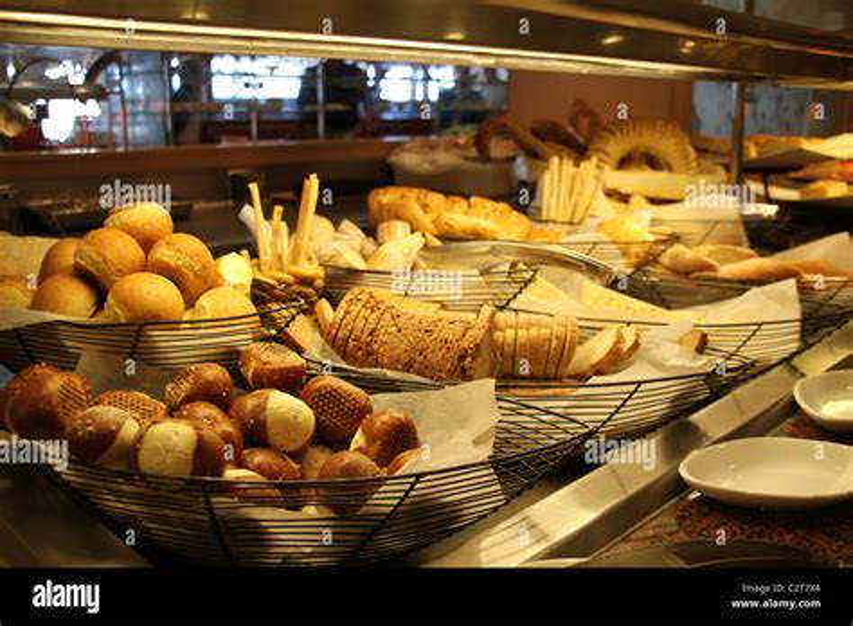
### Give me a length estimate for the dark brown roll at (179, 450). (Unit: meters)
Measured along its longest side, the dark brown roll at (179, 450) is about 0.06 metres.

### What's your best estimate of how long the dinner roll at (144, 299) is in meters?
The real-world length of the dinner roll at (144, 299) comes to approximately 0.07 metres.

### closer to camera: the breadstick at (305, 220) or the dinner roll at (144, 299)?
In this photo, of the breadstick at (305, 220) and the dinner roll at (144, 299), the one closer to the camera is the dinner roll.

